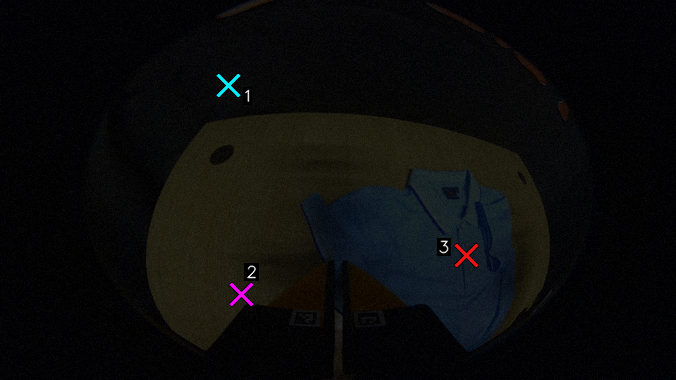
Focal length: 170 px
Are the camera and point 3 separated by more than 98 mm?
Yes.
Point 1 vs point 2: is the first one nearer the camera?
No.
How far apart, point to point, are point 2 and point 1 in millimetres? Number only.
455
